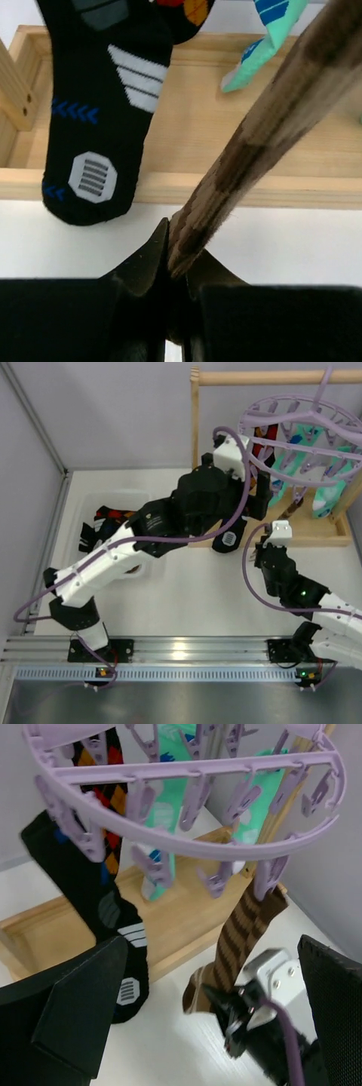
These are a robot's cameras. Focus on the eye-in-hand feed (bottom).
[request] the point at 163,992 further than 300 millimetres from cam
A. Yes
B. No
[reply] A. Yes
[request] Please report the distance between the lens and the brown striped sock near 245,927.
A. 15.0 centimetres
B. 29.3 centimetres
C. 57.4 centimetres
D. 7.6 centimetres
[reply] B. 29.3 centimetres
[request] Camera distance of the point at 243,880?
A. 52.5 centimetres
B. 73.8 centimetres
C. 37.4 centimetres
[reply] B. 73.8 centimetres
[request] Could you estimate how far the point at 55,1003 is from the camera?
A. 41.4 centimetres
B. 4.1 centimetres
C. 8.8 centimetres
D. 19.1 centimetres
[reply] C. 8.8 centimetres
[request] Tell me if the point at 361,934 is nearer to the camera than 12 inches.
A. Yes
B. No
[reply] B. No
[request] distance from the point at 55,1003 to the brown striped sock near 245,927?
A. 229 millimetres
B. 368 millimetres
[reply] A. 229 millimetres
